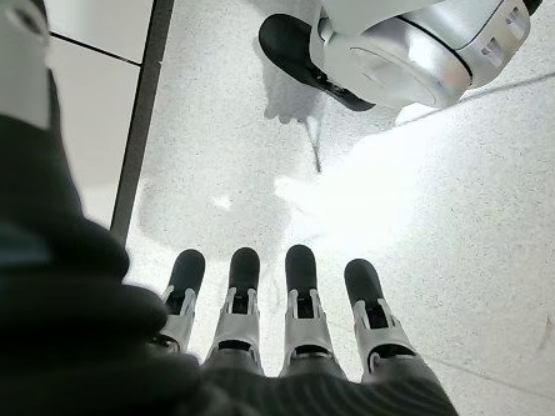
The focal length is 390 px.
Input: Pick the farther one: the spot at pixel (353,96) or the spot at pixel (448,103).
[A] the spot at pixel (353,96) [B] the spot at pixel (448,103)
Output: A
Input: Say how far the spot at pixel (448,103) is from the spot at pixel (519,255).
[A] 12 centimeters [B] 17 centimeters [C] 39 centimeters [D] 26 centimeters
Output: C
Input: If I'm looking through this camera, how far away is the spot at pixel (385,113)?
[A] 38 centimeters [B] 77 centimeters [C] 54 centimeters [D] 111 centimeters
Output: C
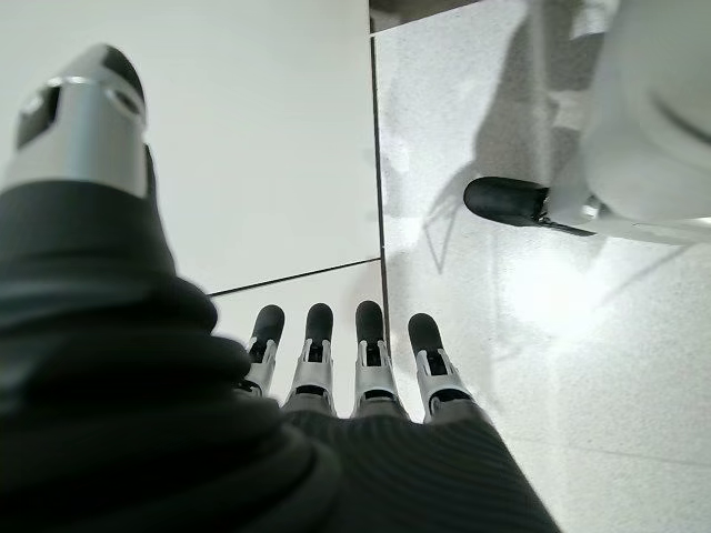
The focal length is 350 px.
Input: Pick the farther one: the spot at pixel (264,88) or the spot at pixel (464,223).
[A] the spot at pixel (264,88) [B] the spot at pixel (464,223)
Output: B
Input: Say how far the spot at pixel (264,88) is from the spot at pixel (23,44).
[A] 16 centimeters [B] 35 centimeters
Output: A
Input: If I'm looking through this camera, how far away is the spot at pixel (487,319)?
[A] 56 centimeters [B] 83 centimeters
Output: A
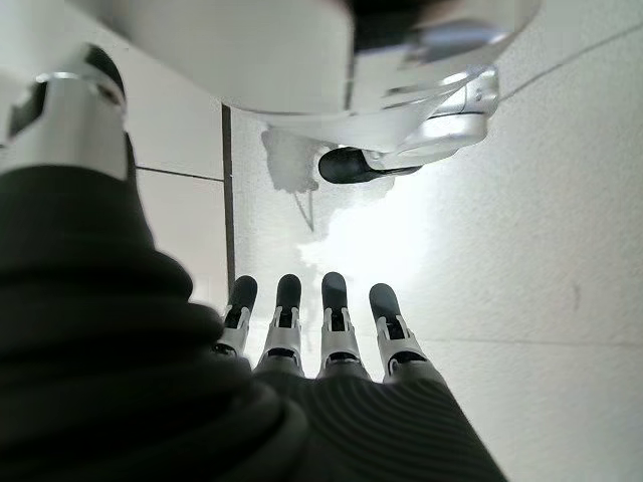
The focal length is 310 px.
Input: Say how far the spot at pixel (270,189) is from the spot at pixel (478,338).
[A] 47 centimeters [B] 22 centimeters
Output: A
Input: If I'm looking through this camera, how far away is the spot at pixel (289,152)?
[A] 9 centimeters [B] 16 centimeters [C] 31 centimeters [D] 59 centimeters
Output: D
